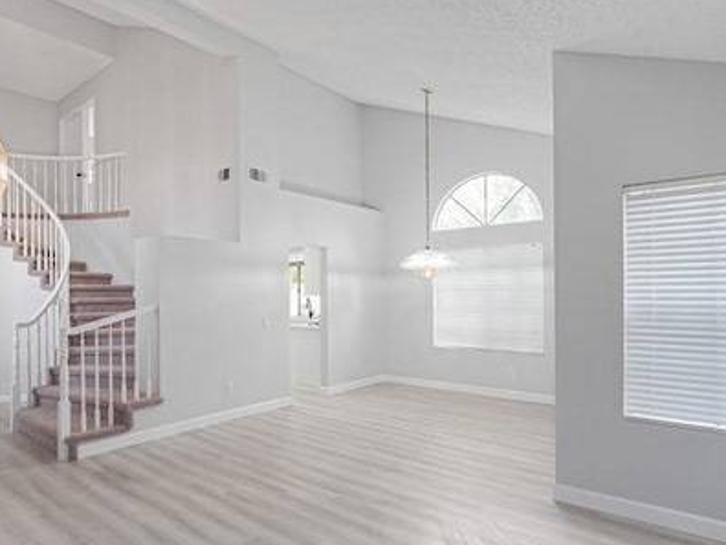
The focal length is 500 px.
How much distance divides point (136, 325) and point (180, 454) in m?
1.31

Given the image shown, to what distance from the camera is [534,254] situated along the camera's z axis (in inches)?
277

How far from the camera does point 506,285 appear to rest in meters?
7.24

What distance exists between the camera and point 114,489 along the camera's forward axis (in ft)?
10.9

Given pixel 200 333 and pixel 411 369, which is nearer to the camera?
pixel 200 333

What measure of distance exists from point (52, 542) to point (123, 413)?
1.96m

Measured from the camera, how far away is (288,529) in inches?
114

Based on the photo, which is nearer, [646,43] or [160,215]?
[646,43]

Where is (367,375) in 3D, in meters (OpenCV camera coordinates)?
(0.02, 1.60, 7.87)

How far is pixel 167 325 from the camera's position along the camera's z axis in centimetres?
477

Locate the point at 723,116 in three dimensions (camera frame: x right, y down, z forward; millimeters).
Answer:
(1957, -858, 3253)

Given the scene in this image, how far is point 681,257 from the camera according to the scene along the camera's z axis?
133 inches

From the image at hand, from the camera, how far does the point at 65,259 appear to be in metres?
4.76

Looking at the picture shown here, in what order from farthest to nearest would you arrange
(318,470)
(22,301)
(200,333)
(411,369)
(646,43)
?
(411,369), (22,301), (200,333), (318,470), (646,43)

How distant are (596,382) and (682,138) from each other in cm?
154

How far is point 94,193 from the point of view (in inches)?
286

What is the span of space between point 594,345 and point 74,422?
14.0 ft

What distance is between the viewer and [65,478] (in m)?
3.46

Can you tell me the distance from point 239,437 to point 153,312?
150cm

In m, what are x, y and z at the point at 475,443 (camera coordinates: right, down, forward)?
(1.01, 1.60, 4.90)

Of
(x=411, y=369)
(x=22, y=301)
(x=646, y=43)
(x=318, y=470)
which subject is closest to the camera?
(x=646, y=43)

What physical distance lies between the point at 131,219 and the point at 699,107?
6.09m

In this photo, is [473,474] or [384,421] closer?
[473,474]
